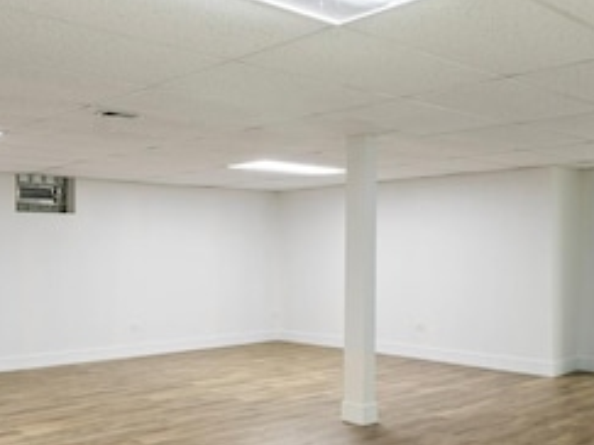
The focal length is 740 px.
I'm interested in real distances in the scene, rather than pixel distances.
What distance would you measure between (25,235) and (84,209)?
0.83m

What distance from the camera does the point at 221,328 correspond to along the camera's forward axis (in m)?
10.4

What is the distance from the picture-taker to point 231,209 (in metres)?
10.6

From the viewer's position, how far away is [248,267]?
35.2 ft

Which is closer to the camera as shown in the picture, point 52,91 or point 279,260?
point 52,91

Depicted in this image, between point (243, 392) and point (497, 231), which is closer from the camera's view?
point (243, 392)

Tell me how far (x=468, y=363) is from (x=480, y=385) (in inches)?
50.0

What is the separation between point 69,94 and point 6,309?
496 cm

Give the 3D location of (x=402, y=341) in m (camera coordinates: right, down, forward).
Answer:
(1.31, 1.53, 9.46)

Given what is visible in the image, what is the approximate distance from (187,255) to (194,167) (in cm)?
253

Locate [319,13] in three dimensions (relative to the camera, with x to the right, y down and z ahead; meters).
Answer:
(0.07, -0.75, 2.74)

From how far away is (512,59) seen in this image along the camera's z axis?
11.1ft

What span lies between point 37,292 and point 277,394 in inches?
132

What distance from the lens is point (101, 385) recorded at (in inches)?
289

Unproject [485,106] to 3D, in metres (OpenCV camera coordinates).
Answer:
(1.09, -0.67, 4.48)

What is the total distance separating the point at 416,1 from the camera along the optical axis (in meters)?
2.62

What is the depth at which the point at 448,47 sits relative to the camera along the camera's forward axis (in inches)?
126

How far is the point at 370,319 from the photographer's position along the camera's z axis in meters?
5.81

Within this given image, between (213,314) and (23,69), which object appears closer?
(23,69)

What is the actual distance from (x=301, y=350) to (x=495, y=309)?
267 cm

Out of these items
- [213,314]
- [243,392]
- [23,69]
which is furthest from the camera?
[213,314]

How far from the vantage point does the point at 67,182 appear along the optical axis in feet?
28.8

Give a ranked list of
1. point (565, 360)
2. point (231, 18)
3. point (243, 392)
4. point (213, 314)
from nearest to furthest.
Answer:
point (231, 18) → point (243, 392) → point (565, 360) → point (213, 314)
